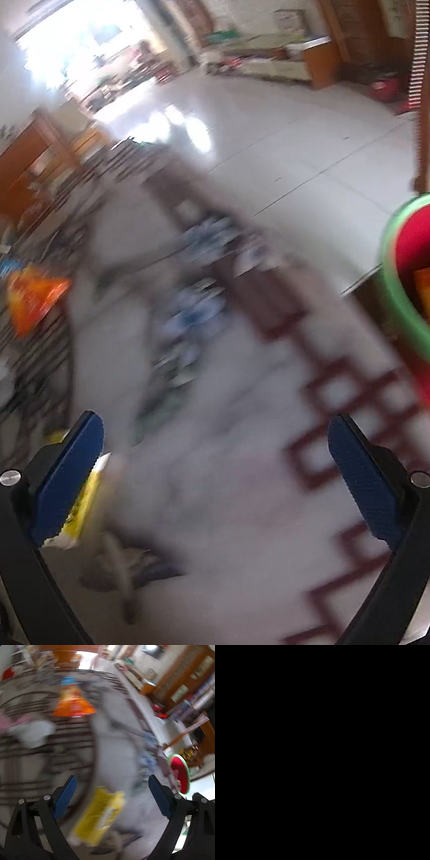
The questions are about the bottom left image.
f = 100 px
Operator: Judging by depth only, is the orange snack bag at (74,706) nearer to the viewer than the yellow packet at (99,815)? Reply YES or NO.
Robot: NO
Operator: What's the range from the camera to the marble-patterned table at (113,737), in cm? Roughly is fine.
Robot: 28cm
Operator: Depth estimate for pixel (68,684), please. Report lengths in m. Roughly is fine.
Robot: 0.23m
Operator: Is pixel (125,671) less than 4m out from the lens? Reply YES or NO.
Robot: YES
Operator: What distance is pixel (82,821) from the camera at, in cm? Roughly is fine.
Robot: 15cm
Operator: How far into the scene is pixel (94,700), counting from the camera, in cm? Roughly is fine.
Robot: 32cm
